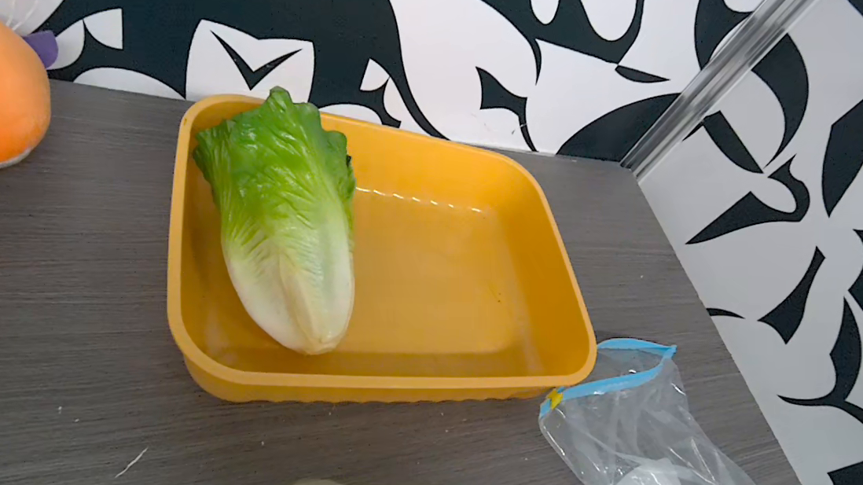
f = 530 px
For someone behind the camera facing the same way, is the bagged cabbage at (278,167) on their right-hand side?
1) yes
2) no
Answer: 2)
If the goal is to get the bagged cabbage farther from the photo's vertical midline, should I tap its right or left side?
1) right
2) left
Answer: 1)
